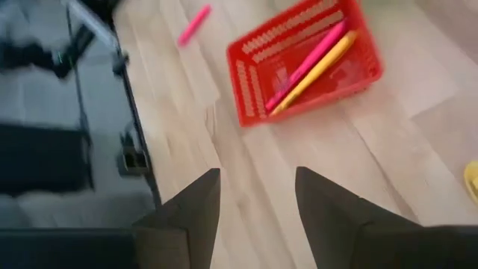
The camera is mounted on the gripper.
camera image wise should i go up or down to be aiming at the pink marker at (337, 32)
up
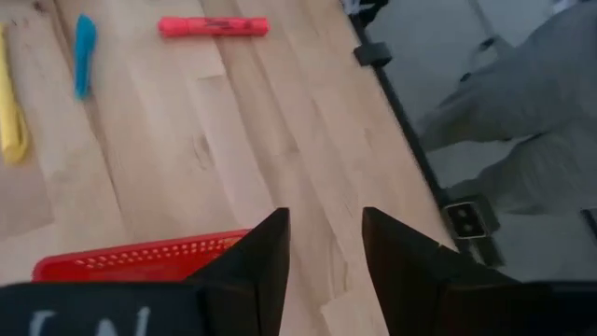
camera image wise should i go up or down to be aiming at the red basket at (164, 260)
down
